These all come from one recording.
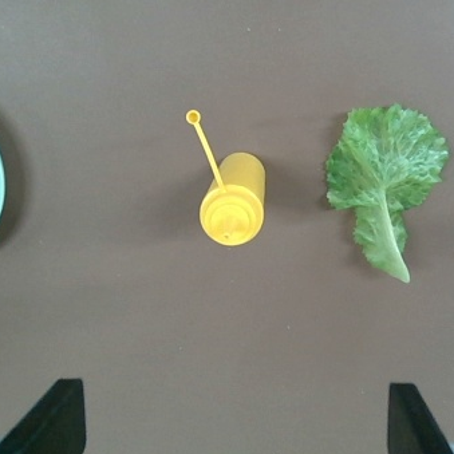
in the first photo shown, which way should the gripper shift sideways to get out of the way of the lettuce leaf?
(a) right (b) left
(b)

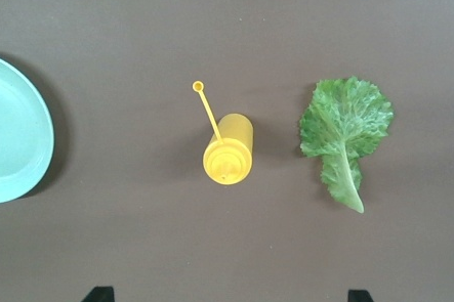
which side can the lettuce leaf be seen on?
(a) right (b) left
(a)

